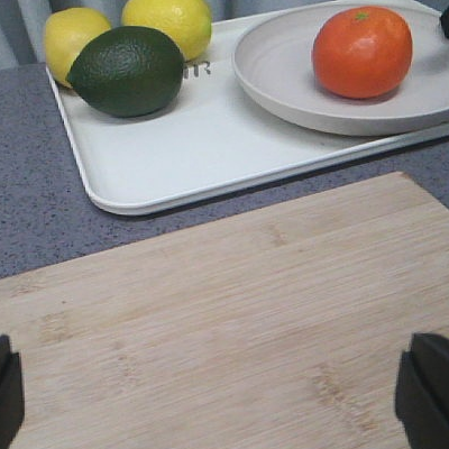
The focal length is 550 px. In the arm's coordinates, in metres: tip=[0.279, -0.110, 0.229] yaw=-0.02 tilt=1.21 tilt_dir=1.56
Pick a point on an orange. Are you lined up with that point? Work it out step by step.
Orange: at (363, 44)
Going straight down, the gripper lands: below the picture
Offset right in the picture ≈ 0.110 m
Offset up in the picture ≈ 0.318 m
Picture right, in the arm's axes = (cos(yaw), sin(yaw)) = (cos(-0.02), sin(-0.02)) = (1.000, -0.020)
Picture up, in the arm's axes = (-sin(yaw), cos(yaw)) = (0.020, 1.000)
Move = offset right * picture right + offset up * picture up = 0.110 * (1.000, -0.020) + 0.318 * (0.020, 1.000) = (0.116, 0.316) m
New position = tip + move = (0.279, -0.110) + (0.116, 0.316) = (0.395, 0.206) m
Distance to move = sqrt(0.116^2 + 0.316^2) = 0.337 m
Lined up (within 0.02 m)? 0.337 >= 0.02, so no
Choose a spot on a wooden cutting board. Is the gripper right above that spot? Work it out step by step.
Wooden cutting board: at (211, 364)
Going straight down, the gripper lands: below the picture
Offset right in the picture ≈ 0.004 m
Offset up in the picture ≈ 0.081 m
Picture right, in the arm's axes = (cos(yaw), sin(yaw)) = (cos(-0.02), sin(-0.02)) = (1.000, -0.020)
Picture up, in the arm's axes = (-sin(yaw), cos(yaw)) = (0.020, 1.000)
Move = offset right * picture right + offset up * picture up = 0.004 * (1.000, -0.020) + 0.081 * (0.020, 1.000) = (0.006, 0.081) m
New position = tip + move = (0.279, -0.110) + (0.006, 0.081) = (0.285, -0.029) m
Distance to move = sqrt(0.006^2 + 0.081^2) = 0.081 m
Lined up (within 0.02 m)? 0.081 >= 0.02, so no
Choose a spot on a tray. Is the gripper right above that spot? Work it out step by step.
Tray: at (213, 145)
Going straight down, the gripper lands: below the picture
Offset right in the picture ≈ 0.006 m
Offset up in the picture ≈ 0.281 m
Picture right, in the arm's axes = (cos(yaw), sin(yaw)) = (cos(-0.02), sin(-0.02)) = (1.000, -0.020)
Picture up, in the arm's axes = (-sin(yaw), cos(yaw)) = (0.020, 1.000)
Move = offset right * picture right + offset up * picture up = 0.006 * (1.000, -0.020) + 0.281 * (0.020, 1.000) = (0.012, 0.281) m
New position = tip + move = (0.279, -0.110) + (0.012, 0.281) = (0.291, 0.171) m
Distance to move = sqrt(0.012^2 + 0.281^2) = 0.281 m
Lined up (within 0.02 m)? 0.281 >= 0.02, so no
